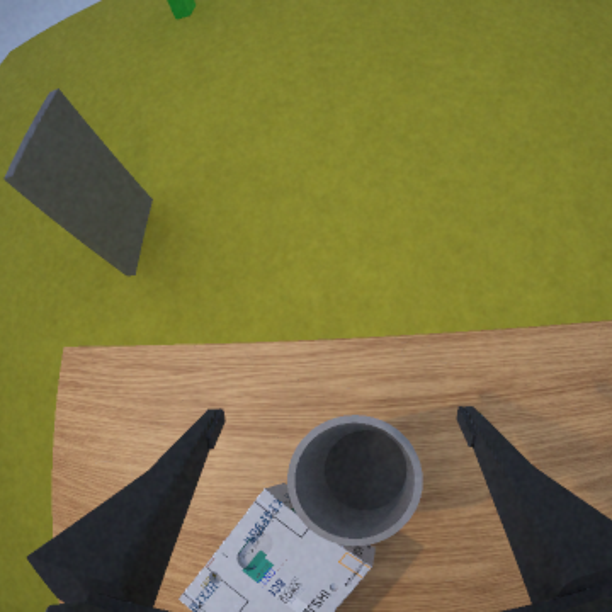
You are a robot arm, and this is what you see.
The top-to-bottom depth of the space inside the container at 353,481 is 98 millimetres.
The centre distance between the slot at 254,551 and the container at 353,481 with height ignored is 96 millimetres.
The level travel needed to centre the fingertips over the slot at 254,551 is 119 millimetres.
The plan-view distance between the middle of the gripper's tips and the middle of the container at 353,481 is 32 millimetres.
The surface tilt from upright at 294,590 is 90 degrees.
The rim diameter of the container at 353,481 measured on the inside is 67 millimetres.
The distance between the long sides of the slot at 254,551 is 17 millimetres.
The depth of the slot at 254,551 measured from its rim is 7 millimetres.
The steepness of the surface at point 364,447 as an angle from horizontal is 0 degrees.
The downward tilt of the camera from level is 66 degrees.
